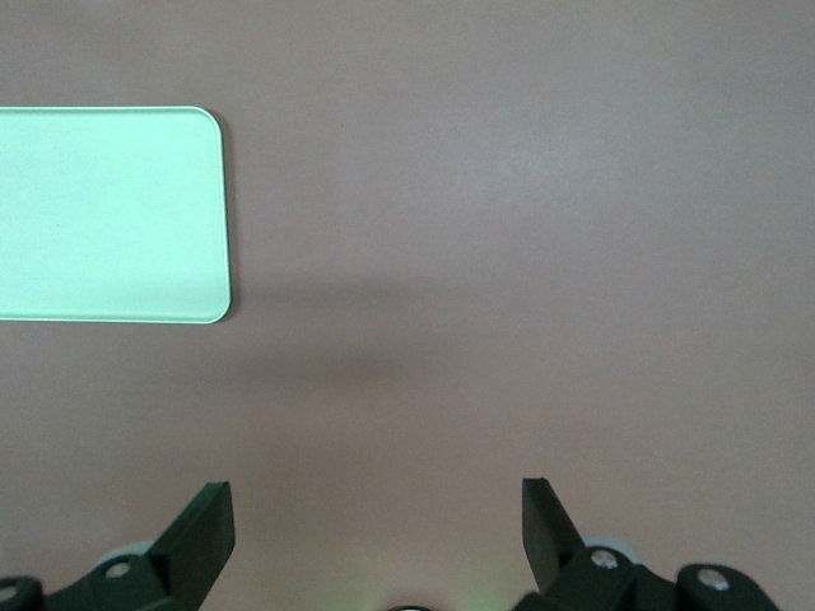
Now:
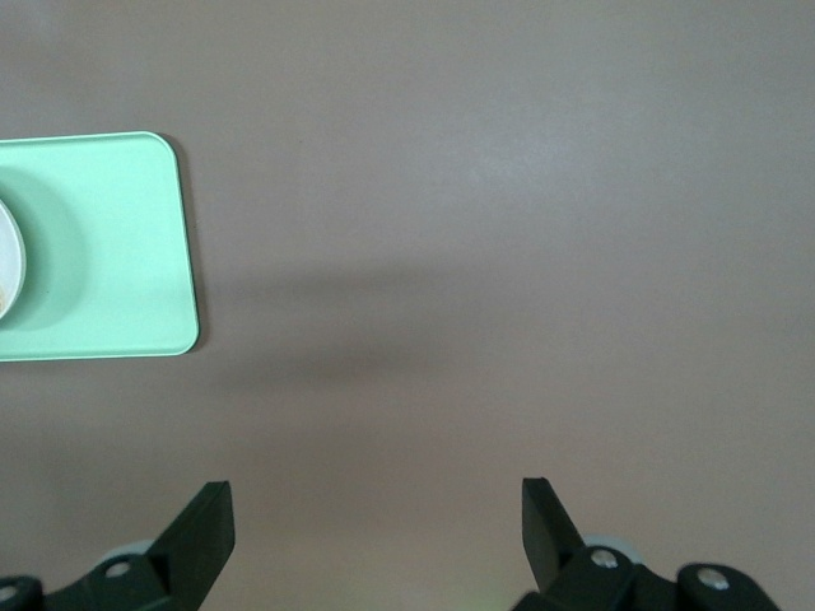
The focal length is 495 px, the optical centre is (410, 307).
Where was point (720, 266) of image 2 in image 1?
[731, 266]
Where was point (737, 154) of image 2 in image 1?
[754, 161]
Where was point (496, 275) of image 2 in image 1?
[519, 263]
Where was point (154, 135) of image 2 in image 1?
[202, 110]
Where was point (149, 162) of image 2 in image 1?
[195, 136]
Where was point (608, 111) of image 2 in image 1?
[634, 113]
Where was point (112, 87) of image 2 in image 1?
[165, 62]
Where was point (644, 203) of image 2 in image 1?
[664, 202]
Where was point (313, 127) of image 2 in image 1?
[355, 112]
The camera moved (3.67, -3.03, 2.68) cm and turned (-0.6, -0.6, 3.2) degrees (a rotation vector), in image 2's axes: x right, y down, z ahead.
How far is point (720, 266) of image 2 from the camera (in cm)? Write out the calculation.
In image 1: (731, 266)
Lens distortion: small
With the camera's turn undone = (731, 266) rotated by (0.6, 0.6, -3.2) degrees = (736, 242)
Disparity in y = 242 - 266 = -24 px
Pixels from centre = 242 - 307 = -65 px
Depth = (focal length * move down - pixels from centre * move ahead) / disparity = (495 * (-3.03) - (-65) * 2.68) / (-24) = (-1499.85 - (-174.2)) / (-24) = -1325.65 / (-24) = 55.2 cm
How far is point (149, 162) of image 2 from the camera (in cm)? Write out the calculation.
In image 1: (195, 136)
Lens distortion: small
With the camera's turn undone = (195, 136) rotated by (0.6, 0.6, -3.2) degrees = (191, 143)
Disparity in x = 191 - 149 = 42 px
Pixels from centre = 191 - 410 = -219 px
Depth = (focal length * move right - pixels from centre * move ahead) / disparity = (495 * 3.67 - (-219) * 2.68) / 42 = (1816.65 - (-586.92)) / 42 = 2403.57 / 42 = 57.2 cm
